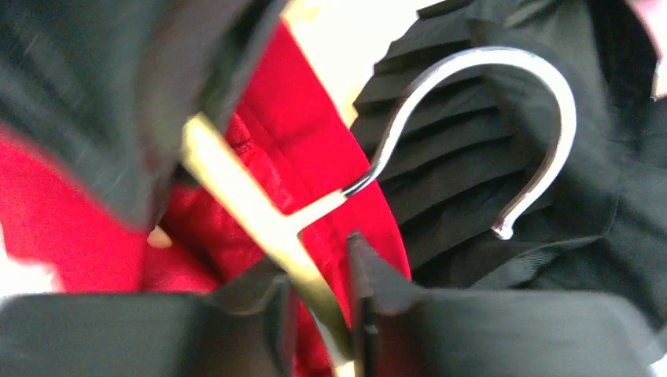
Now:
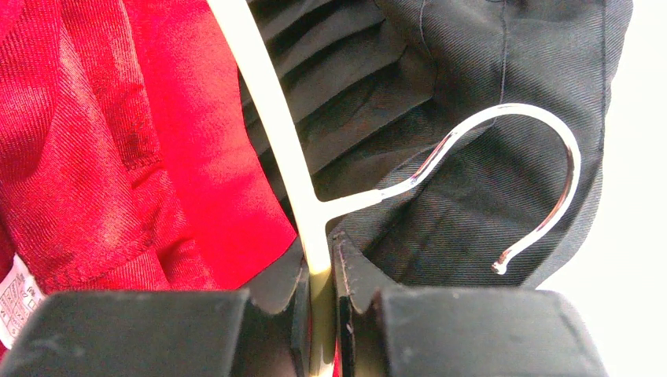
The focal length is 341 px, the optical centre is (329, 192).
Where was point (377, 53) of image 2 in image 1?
[507, 162]
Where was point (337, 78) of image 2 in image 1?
[469, 175]
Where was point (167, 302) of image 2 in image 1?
on the gripper
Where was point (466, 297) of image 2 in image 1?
on the gripper
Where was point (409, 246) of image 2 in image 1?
hidden
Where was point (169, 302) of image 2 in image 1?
on the gripper
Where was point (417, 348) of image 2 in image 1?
on the gripper
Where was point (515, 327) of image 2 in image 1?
on the gripper
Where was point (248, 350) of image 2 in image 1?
on the gripper
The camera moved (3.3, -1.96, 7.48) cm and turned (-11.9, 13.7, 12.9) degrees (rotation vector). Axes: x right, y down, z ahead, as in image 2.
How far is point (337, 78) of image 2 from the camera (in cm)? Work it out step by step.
Match in image 1: (469, 175)
Lens distortion: small
Corrected for the turn = (469, 175) rotated by (11.9, -13.7, -12.9) degrees = (370, 84)
Disparity in x = 370 - 337 = 33 px
Pixels from centre = 370 - 329 = 41 px
Depth = (focal length * move right - pixels from centre * move ahead) / disparity = (341 * 3.3 - 41 * 7.48) / 33 = (1125.3 - 306.68) / 33 = 818.62 / 33 = 24.8 cm
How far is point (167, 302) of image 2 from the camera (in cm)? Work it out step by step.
Match in image 1: it moves with the camera, so can't triangulate
Depth: about 3.3 cm
